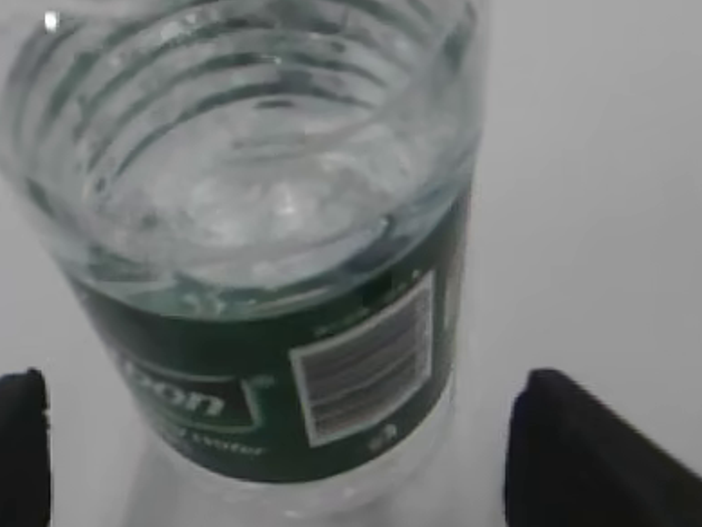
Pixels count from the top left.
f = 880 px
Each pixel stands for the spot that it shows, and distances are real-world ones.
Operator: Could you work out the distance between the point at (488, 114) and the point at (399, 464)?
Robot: about 9.9 cm
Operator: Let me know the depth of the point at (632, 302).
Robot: about 18.5 cm
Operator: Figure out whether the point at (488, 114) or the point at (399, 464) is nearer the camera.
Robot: the point at (399, 464)
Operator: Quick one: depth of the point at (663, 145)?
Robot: about 20.8 cm
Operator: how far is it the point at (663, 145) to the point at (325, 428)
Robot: about 12.2 cm
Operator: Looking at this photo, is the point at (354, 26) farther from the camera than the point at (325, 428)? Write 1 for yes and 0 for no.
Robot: 1
